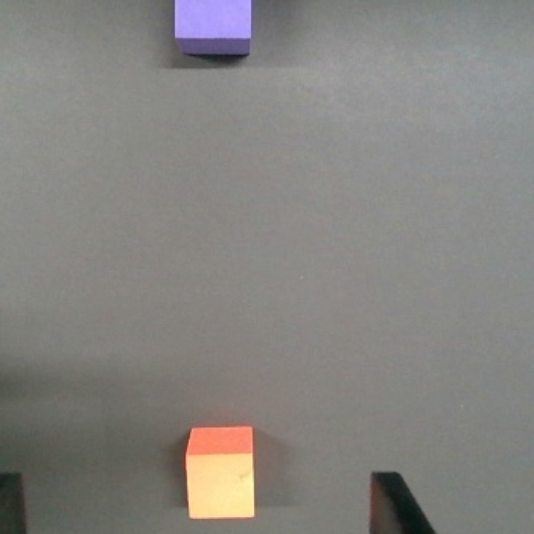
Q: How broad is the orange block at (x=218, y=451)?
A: ~5.9 centimeters.
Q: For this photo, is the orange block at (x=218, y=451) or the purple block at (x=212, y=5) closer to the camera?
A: The purple block.
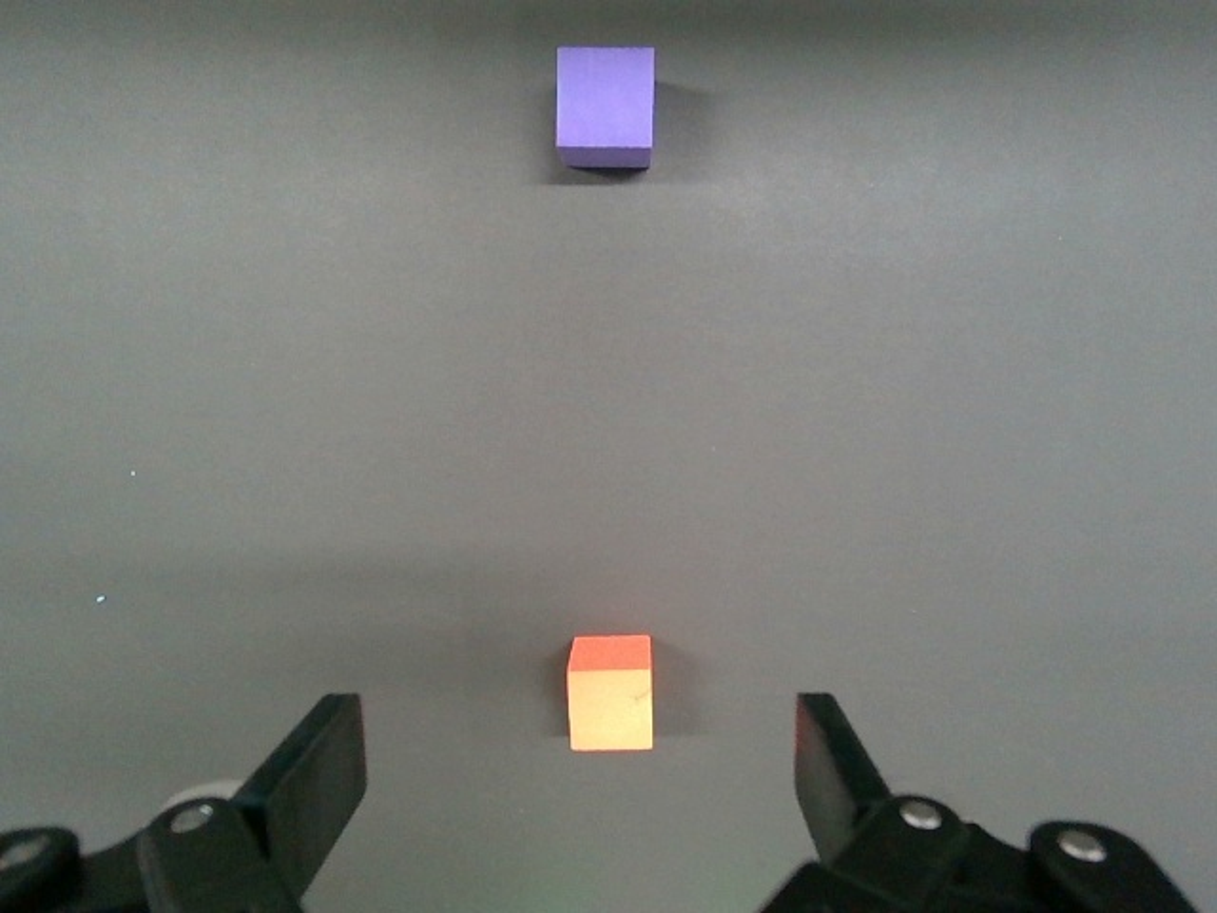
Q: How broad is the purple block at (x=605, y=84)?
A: ~6.1 centimeters.
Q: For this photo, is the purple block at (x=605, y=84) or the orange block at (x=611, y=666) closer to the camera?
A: The purple block.
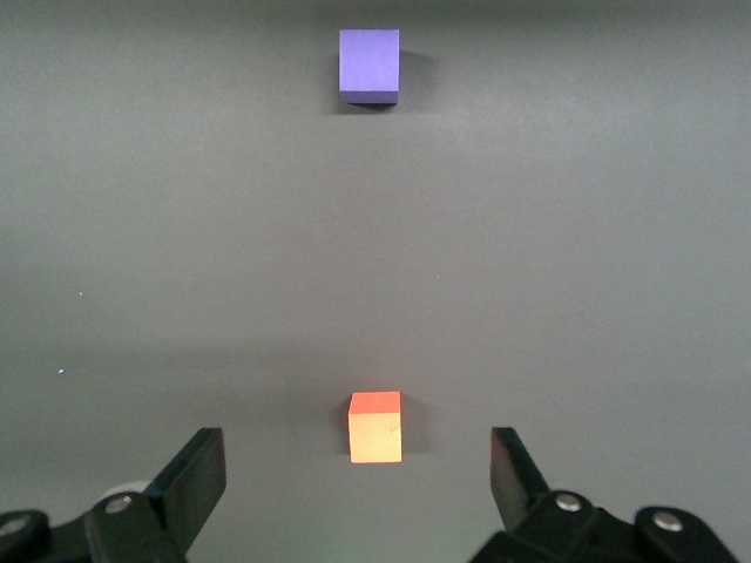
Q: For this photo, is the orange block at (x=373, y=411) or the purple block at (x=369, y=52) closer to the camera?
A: The purple block.
